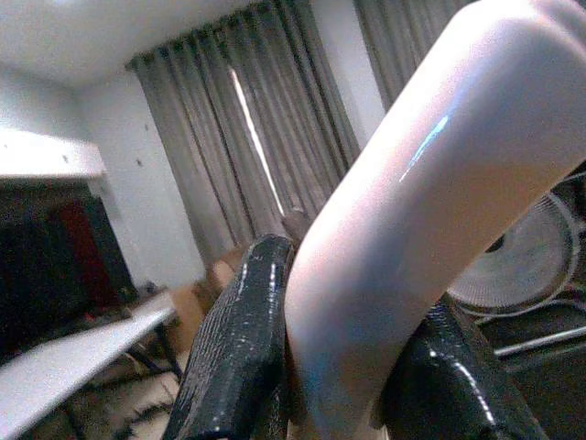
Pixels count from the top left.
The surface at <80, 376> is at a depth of 42.1 inches.
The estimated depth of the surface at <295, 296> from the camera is 2.5 inches.
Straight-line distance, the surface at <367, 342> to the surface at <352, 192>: 1.0 inches.
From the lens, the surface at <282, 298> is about 2.6 inches away.
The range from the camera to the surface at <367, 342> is 2.4 inches.
